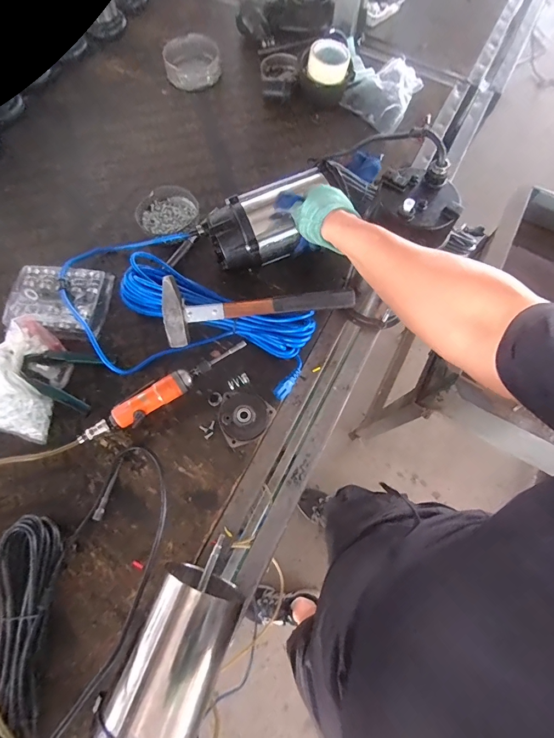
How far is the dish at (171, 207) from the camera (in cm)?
74.9
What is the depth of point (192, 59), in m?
0.873
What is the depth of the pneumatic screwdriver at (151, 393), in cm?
62.4
